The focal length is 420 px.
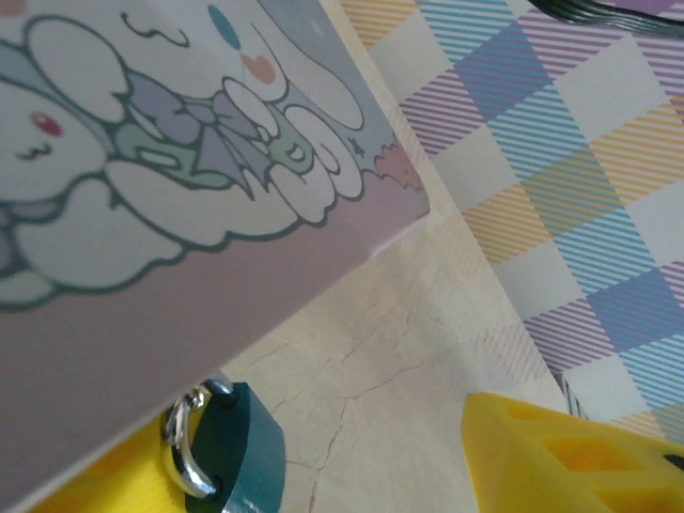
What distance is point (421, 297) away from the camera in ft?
0.96

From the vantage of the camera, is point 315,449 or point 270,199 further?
point 315,449

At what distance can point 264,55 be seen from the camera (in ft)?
0.29

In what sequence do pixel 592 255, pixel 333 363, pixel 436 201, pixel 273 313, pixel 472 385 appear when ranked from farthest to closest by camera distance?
pixel 592 255 > pixel 436 201 > pixel 472 385 > pixel 333 363 > pixel 273 313

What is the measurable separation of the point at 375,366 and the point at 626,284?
47.9 cm

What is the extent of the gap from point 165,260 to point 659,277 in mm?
624

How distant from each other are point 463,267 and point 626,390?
0.34 metres

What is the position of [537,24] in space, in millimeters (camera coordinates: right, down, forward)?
(244, -284, 503)

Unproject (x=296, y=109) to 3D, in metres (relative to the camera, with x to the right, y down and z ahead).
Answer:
(-0.008, -0.031, 0.087)

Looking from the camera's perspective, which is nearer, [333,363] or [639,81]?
[333,363]

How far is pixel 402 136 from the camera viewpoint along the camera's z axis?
1.529ft

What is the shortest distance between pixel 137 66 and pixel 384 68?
1.896 ft

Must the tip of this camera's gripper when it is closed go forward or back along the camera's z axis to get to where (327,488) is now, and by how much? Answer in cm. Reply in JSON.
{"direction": "forward", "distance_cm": 5.0}

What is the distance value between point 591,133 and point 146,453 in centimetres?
58.8

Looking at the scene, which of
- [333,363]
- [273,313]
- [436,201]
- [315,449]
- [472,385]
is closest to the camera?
[273,313]

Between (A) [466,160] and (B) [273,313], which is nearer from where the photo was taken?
(B) [273,313]

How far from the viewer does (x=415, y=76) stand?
57.1 centimetres

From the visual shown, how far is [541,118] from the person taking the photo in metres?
0.52

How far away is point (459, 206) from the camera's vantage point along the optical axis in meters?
0.59

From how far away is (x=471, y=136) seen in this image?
22.07 inches

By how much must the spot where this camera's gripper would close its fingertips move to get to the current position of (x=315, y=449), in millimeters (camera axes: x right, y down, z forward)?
(-8, 32, 54)

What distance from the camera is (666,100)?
18.59 inches

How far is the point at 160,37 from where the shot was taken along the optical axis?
7.2 cm

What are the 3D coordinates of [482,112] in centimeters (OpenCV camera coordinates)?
(19.3, -19.1, 54.9)

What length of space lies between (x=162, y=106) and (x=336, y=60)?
0.190 feet

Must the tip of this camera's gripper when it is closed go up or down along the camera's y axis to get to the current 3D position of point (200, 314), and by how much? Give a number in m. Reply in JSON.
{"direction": "up", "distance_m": 0.028}

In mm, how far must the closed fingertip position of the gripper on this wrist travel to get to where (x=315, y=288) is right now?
40
